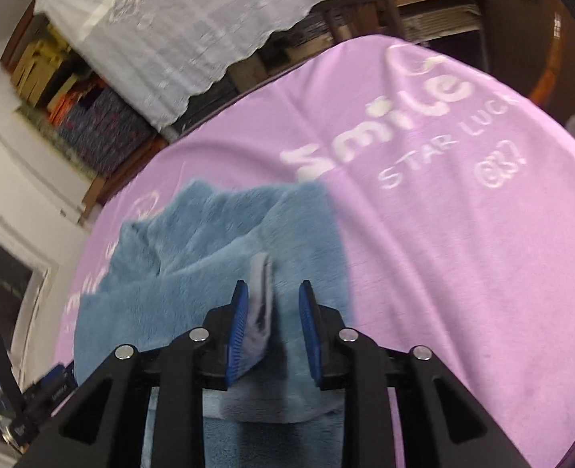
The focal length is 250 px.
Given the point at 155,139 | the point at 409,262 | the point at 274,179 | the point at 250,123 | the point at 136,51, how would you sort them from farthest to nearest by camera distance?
the point at 155,139, the point at 136,51, the point at 250,123, the point at 274,179, the point at 409,262

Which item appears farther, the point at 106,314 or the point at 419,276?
the point at 106,314

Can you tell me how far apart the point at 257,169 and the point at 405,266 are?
7.40 inches

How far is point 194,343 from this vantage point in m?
0.071

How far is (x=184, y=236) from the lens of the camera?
0.227 metres

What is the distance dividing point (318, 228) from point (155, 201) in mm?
335

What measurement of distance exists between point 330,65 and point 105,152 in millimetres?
1415

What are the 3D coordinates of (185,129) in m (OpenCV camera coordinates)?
(-0.520, -0.540, 1.104)

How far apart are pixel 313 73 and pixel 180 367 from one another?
17.97 inches

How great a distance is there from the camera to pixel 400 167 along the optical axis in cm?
18.0

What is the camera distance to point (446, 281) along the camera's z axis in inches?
4.70

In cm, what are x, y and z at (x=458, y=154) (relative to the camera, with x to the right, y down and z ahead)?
(14.1, -6.3, 15.7)

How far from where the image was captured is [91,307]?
225mm

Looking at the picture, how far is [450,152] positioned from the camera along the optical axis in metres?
0.162

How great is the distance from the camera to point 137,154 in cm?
110.7

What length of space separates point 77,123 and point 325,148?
1.555 metres

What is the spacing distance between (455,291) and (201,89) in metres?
1.098

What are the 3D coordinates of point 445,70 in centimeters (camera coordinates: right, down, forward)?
(20.9, -20.7, 21.4)

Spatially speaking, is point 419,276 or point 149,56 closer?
point 419,276

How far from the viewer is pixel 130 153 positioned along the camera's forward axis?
46.10 inches

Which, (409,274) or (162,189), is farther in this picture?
(162,189)

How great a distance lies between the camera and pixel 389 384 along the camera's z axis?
0.068 metres

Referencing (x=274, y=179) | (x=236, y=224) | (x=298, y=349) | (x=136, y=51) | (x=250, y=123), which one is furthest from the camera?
(x=136, y=51)
